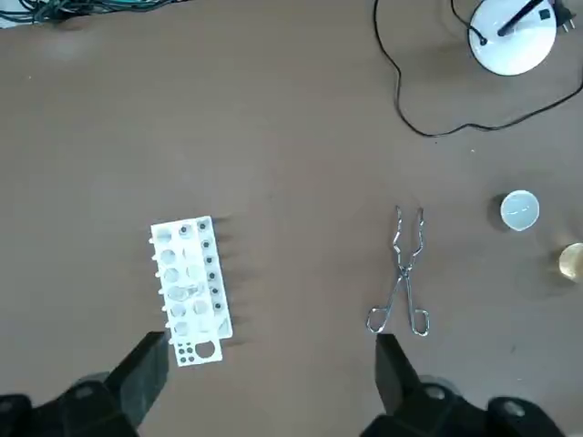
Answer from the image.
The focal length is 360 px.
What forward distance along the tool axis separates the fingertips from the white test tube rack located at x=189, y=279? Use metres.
About 0.372 metres along the axis.
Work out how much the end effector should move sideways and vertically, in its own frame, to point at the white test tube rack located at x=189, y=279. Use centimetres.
It's 15.6 centimetres to the left and 8.2 centimetres down.
